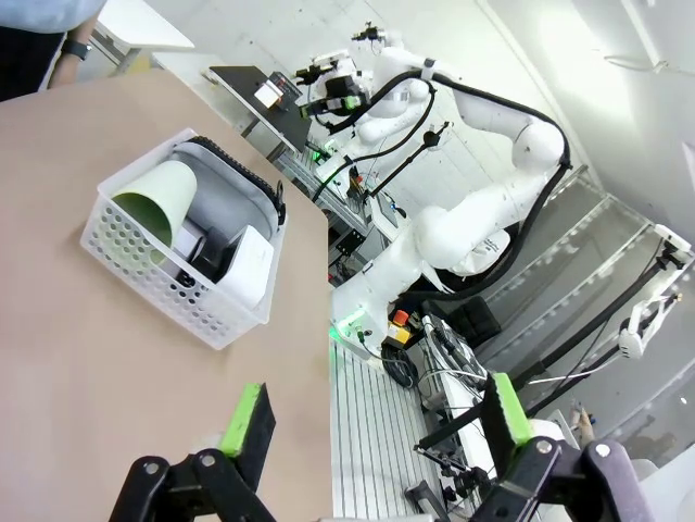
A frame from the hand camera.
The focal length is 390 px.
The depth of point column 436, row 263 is 0.92 m.
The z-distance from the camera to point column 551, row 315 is 3.55 m.
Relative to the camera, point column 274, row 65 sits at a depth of 2.75 m.
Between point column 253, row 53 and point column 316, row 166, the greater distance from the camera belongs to point column 253, row 53.
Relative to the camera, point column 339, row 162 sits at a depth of 2.16 m.
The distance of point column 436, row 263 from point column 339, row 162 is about 1.39 m.
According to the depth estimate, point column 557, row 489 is 0.09 m from the camera.
